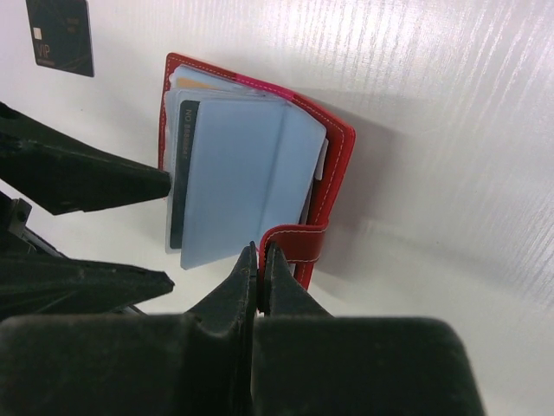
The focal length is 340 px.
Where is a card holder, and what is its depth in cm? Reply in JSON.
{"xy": [300, 240], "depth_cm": 14.8}
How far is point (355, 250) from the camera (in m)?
0.191
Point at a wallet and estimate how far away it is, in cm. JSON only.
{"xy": [254, 156], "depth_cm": 17.2}
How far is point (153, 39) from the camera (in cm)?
22.3
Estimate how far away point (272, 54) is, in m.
0.183
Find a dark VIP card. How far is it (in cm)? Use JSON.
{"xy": [61, 28], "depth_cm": 26.9}
